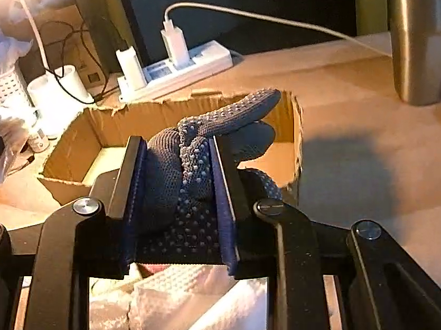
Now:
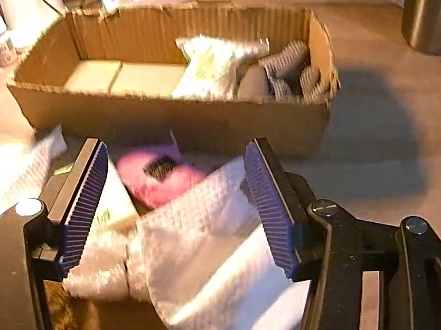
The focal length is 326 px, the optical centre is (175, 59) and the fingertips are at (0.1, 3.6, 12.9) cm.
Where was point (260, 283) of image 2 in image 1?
out of view
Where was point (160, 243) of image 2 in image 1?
[150, 300]
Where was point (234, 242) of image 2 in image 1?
[214, 298]
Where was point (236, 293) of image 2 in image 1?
out of view
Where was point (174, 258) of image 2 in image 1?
[161, 311]
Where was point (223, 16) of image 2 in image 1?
[214, 104]
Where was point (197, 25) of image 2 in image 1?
[193, 113]
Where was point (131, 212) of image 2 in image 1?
[135, 276]
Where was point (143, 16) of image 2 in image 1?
[148, 109]
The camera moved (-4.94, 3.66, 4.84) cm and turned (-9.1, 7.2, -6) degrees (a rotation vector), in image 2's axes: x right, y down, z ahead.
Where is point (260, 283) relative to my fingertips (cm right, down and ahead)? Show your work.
In image 1: out of view, so can't triangulate
Depth ≈ 14.2 cm
Right of the camera ≈ 4.6 cm
Down from the camera ≈ 12.2 cm
Offset = (right, down, depth) − fingertips = (4.6, 12.2, 14.2) − (0.1, 3.6, 12.9) = (4.5, 8.6, 1.3) cm
Is that point where the fingertips would close? no
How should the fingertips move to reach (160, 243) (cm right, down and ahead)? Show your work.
In image 1: (150, 300)
Lens distortion: too large to triangulate
Depth ≈ 15.4 cm
Right of the camera ≈ -0.8 cm
Down from the camera ≈ 9.9 cm
Offset = (right, down, depth) − fingertips = (-0.8, 9.9, 15.4) − (0.1, 3.6, 12.9) = (-0.9, 6.3, 2.5) cm
Is that point where the fingertips would close? no
